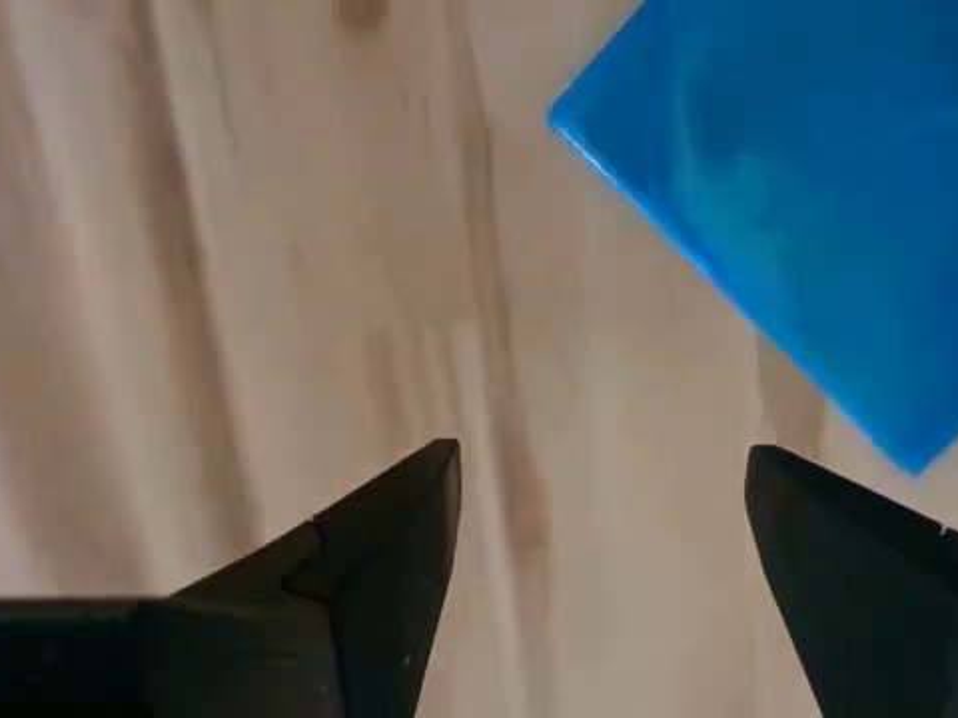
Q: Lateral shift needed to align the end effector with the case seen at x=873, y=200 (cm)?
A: 9.8 centimeters right
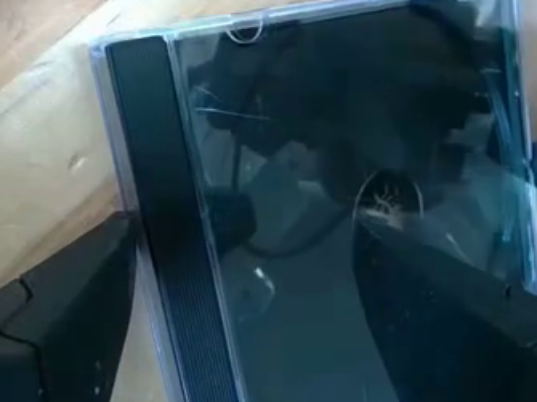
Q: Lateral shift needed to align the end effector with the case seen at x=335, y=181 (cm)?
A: 2.4 centimeters right
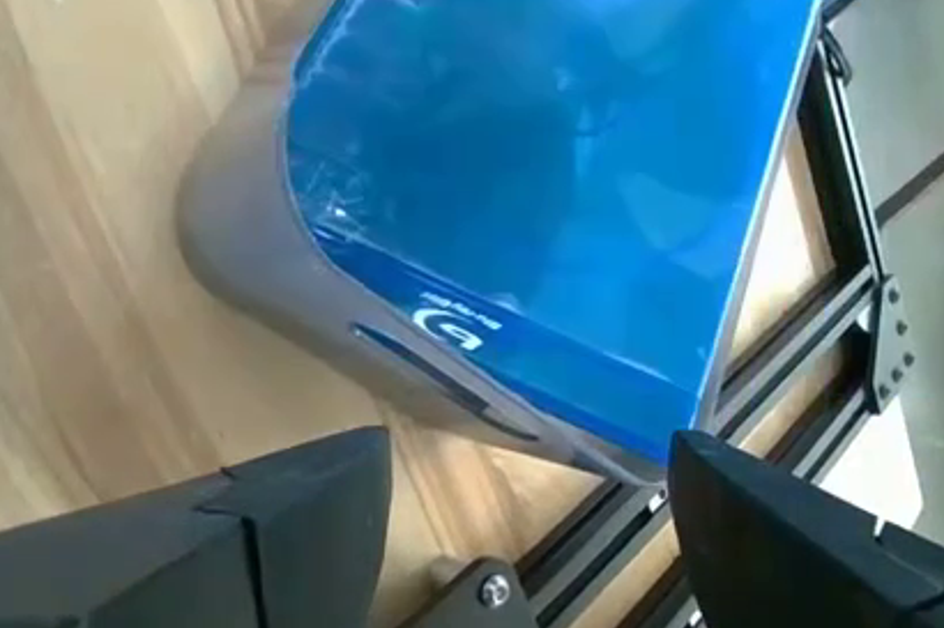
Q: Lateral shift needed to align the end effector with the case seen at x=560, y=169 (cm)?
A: 1.4 centimeters right
